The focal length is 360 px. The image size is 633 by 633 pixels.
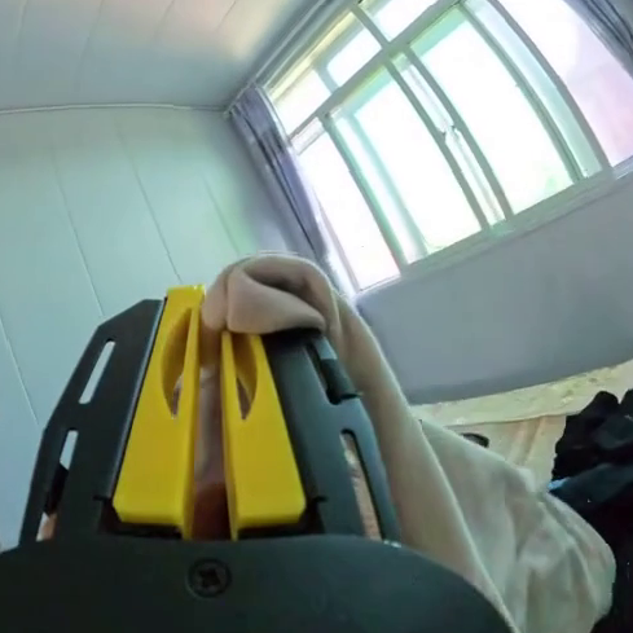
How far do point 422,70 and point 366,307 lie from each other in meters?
1.980

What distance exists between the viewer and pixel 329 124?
299.9 cm

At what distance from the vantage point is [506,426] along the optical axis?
4.855 ft

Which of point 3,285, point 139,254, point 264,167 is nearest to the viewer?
point 3,285

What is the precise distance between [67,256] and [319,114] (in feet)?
8.001

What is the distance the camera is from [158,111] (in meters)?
2.799

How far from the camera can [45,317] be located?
1.780 meters

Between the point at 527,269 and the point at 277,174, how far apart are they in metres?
2.268

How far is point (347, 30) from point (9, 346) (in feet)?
11.767

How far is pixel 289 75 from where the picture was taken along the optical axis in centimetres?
306.3

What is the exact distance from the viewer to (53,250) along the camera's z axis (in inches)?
74.77

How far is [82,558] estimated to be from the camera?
4.0cm

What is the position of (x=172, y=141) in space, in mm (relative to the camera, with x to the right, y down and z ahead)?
(-1209, -1570, 2810)

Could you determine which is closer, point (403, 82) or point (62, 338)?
point (62, 338)

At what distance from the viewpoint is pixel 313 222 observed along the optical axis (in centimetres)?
321.1

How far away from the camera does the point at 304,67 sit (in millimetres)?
3005

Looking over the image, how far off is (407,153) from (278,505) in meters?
3.095

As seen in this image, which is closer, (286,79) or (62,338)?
(62,338)

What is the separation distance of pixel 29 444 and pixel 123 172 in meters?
2.097

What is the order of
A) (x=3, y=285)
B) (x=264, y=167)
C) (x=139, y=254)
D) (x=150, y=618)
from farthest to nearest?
1. (x=264, y=167)
2. (x=139, y=254)
3. (x=3, y=285)
4. (x=150, y=618)

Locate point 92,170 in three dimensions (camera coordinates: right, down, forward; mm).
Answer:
(-1630, -1122, 2218)

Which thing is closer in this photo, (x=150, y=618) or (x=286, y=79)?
(x=150, y=618)

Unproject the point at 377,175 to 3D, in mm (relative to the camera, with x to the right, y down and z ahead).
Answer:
(554, -1170, 2971)
